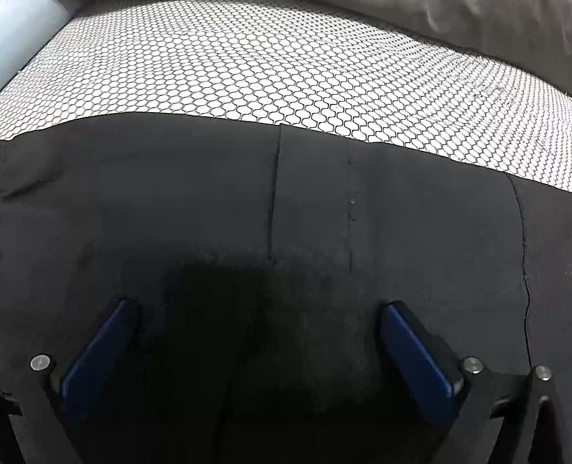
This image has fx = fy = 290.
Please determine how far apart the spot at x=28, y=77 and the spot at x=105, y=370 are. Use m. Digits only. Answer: 0.382
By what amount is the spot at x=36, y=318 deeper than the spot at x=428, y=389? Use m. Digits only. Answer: 0.028
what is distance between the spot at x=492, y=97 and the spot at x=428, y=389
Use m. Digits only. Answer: 0.328
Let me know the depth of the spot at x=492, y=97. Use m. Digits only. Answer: 0.249
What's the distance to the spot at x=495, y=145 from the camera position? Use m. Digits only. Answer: 0.211
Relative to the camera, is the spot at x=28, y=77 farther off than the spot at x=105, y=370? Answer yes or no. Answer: Yes
